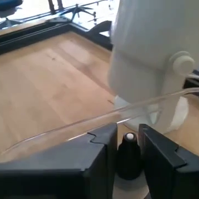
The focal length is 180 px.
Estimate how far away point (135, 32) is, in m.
0.16
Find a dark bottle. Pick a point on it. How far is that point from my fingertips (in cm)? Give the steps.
Where the fingertips would meet: at (130, 131), depth ≈ 10.9 cm
Dark bottle: at (129, 160), depth ≈ 8.7 cm
Forward = object depth − fingertip depth = 8.7 − 10.9 = -2.2 cm
Right of the fingertips ≈ -0.2 cm
Down from the fingertips ≈ 1.1 cm
Distance = √(forward² + right² + down²) = √((-2.2)² + (-0.2)² + 1.1²) = 2.5 cm
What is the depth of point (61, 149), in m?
0.06
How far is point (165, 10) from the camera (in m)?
0.14
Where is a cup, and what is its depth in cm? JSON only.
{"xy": [165, 49], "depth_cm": 15.6}
